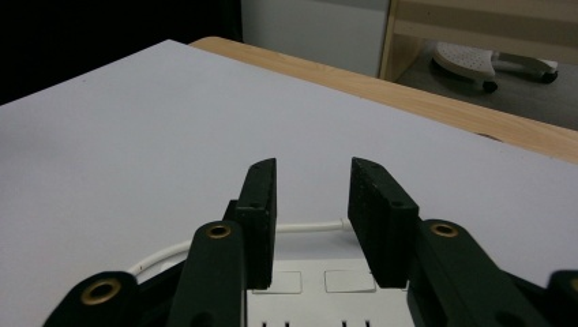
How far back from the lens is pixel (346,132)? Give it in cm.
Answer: 33 centimetres from the camera.
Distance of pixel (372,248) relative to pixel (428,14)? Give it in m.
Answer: About 1.40 metres, straight-line.
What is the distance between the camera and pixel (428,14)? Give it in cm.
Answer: Close to 120 centimetres.
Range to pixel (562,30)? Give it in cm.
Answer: It's roughly 102 centimetres from the lens.
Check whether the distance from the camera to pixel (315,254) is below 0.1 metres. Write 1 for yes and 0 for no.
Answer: 0
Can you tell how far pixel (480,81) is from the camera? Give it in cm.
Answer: Estimated at 153 centimetres.
